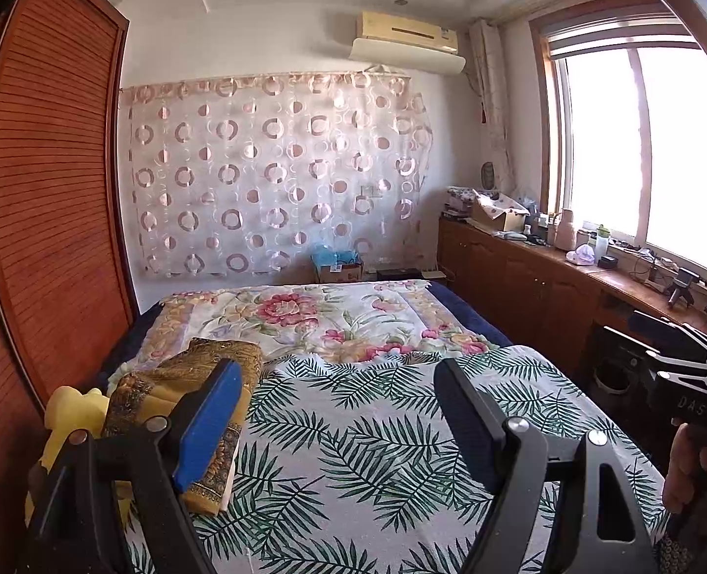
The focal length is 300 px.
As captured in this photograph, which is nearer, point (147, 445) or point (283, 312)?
point (147, 445)

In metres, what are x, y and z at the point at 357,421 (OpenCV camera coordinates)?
(0.007, 0.180, 0.380)

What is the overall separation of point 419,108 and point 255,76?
120.1 cm

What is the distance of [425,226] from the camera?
2.29 m

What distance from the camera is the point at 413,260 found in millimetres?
2352

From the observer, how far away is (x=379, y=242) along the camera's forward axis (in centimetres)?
223.6

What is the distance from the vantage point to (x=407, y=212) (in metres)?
2.21

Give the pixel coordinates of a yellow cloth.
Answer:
(74,418)

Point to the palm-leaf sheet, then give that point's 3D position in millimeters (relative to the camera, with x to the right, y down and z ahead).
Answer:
(369, 448), at (22, 198, 337)

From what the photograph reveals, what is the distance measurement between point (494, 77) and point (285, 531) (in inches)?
100.38

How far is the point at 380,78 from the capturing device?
1814 millimetres

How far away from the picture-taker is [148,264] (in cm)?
183.5

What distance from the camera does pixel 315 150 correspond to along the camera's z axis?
1.91 meters

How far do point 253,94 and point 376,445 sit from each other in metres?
2.10

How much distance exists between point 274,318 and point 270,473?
0.93 m

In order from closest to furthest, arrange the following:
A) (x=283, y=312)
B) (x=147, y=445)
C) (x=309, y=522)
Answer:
1. (x=147, y=445)
2. (x=309, y=522)
3. (x=283, y=312)

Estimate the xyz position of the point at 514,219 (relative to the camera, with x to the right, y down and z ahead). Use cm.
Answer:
(101.2, -42.2, 168.6)

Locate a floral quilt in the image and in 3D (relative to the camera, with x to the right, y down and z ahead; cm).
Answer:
(325, 320), at (-11.1, 13.2, 119.8)

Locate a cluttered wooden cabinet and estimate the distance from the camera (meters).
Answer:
[566,276], 1.212 meters

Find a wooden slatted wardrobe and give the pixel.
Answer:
(50, 192)

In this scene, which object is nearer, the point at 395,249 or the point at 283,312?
the point at 283,312

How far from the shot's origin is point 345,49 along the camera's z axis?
1.68 meters
